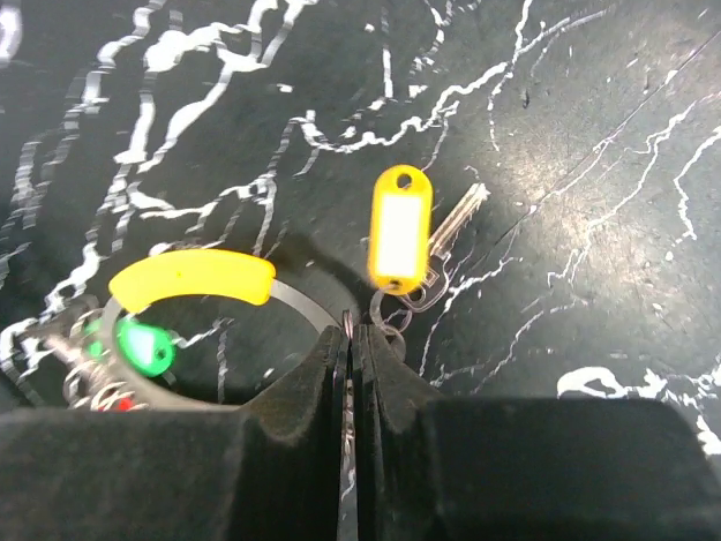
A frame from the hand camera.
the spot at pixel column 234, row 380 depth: 0.203 m
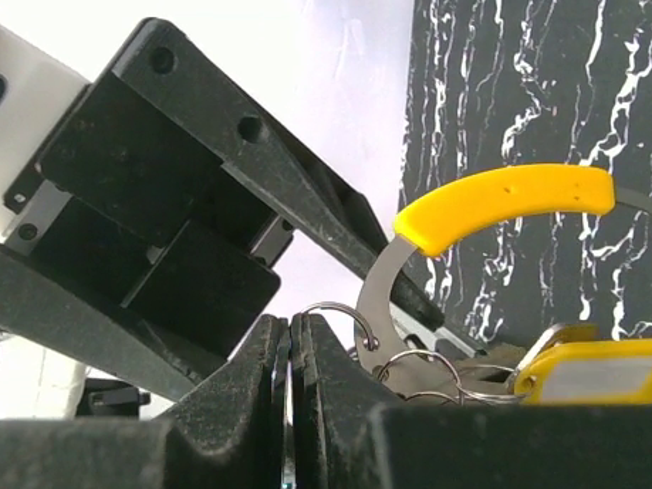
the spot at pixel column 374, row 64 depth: 0.774 m
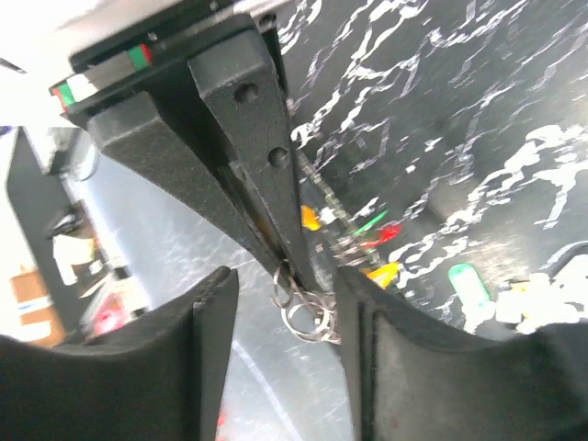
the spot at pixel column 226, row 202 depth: 0.142 m
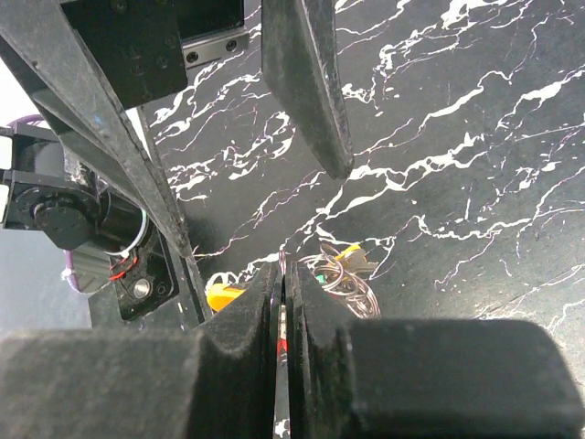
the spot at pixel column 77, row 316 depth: 0.402 m
